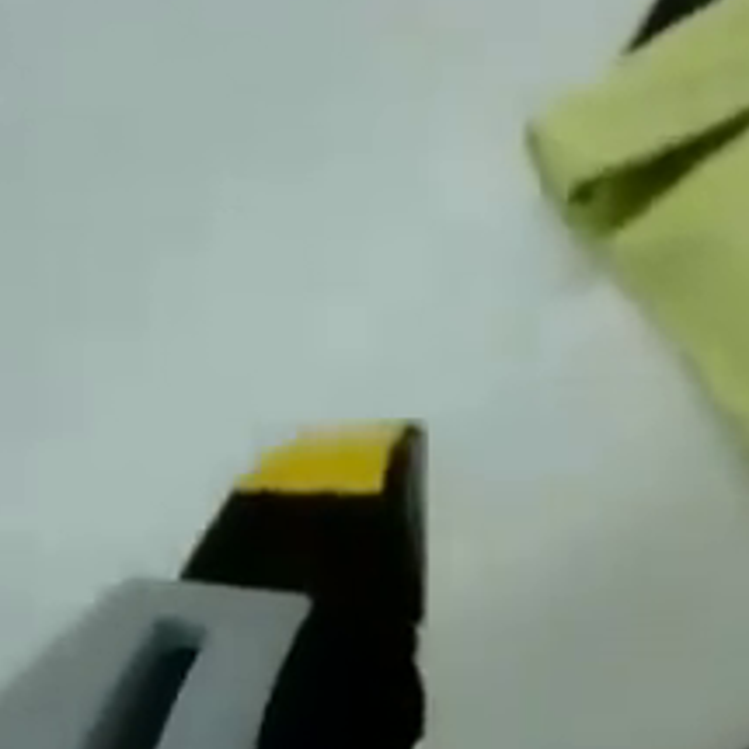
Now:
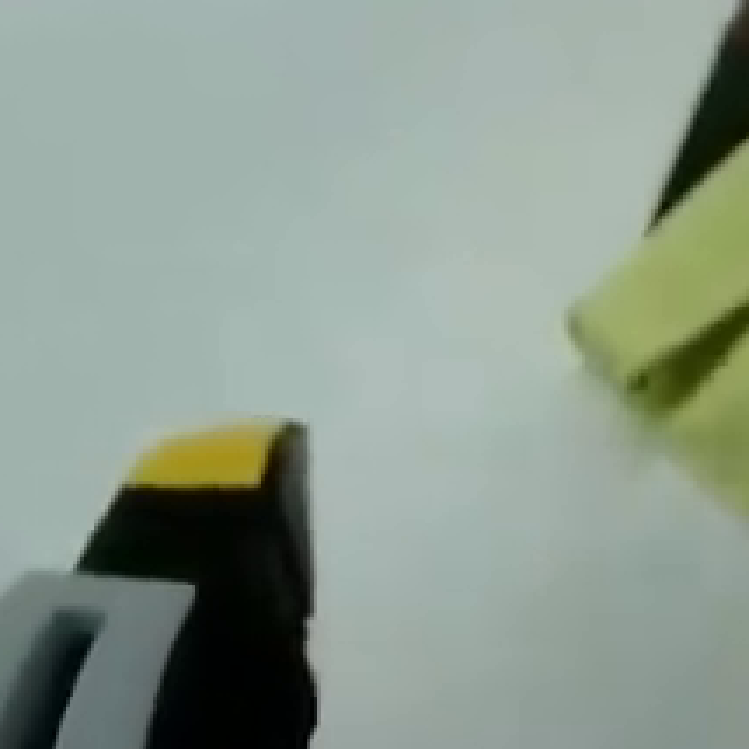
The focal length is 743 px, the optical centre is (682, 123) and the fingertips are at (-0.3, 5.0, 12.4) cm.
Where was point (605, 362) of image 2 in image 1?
[551, 175]
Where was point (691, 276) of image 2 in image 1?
[637, 113]
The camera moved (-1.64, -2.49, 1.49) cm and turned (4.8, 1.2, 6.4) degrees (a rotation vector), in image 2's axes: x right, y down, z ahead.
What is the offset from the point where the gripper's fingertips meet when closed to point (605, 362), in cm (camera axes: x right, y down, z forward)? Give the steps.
Same point in image 1: (551, 175)
Lens distortion: too large to triangulate
Depth ≈ 17.3 cm
Right of the camera ≈ -1.9 cm
Down from the camera ≈ 5.8 cm
From the fingertips = (right, down, depth) - fingertips = (-1.9, 5.8, 17.3) - (-0.3, 5.0, 12.4) = (-1.6, 0.8, 4.9) cm
Between the fingers? no
